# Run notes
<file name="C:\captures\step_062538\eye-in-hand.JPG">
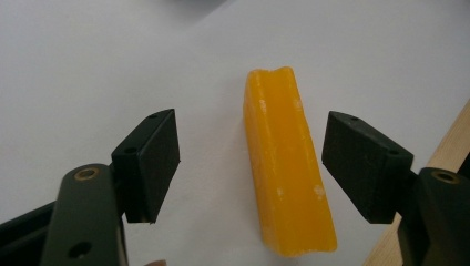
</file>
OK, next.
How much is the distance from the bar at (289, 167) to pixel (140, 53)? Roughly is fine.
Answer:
0.18 meters.
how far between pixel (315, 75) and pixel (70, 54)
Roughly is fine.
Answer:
0.23 meters.
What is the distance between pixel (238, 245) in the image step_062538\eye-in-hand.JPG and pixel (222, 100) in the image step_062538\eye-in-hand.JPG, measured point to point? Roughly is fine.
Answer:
0.12 meters.
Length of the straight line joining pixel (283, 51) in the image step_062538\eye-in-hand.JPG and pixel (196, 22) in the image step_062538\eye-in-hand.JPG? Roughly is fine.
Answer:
0.09 meters.
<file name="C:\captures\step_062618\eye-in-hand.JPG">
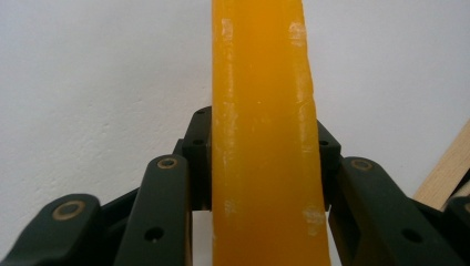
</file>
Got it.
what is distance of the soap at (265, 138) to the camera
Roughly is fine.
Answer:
0.08 meters.
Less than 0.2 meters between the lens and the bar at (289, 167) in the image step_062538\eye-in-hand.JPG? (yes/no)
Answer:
Yes.
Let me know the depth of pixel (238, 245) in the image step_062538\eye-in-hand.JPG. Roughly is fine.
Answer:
0.17 meters.
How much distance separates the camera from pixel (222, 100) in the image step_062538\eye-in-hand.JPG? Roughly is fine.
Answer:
0.21 meters.
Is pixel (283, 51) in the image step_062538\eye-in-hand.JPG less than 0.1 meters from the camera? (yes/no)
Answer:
No.
